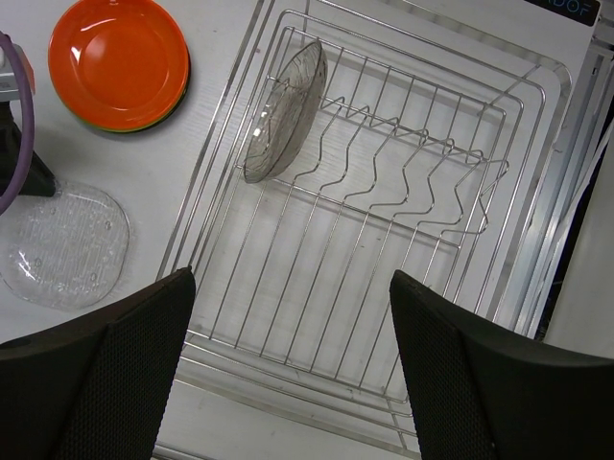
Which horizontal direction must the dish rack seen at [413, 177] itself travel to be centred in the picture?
left

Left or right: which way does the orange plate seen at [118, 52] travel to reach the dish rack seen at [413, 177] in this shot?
right

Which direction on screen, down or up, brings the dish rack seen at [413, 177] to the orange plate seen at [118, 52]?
up

